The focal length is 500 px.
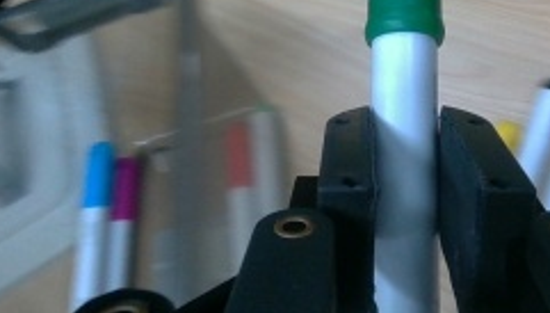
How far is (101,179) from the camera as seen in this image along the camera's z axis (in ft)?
1.125

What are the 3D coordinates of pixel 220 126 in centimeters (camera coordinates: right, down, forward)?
(-3.7, -2.1, 35.7)

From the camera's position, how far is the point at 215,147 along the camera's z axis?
352 mm

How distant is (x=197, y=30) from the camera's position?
21.7 centimetres

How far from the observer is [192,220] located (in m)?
0.187

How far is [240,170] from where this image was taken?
1.025ft

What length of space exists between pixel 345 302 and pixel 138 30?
1.311ft

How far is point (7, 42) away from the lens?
0.296 m

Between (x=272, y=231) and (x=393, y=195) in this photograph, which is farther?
(x=393, y=195)

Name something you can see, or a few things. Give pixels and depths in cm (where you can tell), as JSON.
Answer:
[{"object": "green-capped marker", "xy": [402, 85], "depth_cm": 9.7}, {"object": "clear container", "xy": [44, 85]}]

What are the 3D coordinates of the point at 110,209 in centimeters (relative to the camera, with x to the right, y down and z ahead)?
(-10.3, 3.3, 34.2)

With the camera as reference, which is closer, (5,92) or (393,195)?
(393,195)

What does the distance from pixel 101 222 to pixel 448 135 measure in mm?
283

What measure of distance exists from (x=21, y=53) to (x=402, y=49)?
0.266 meters

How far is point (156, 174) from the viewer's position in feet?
1.200

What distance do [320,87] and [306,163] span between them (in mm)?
54

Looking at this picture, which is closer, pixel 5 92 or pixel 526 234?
pixel 526 234

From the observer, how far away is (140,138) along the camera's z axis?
15.24 inches
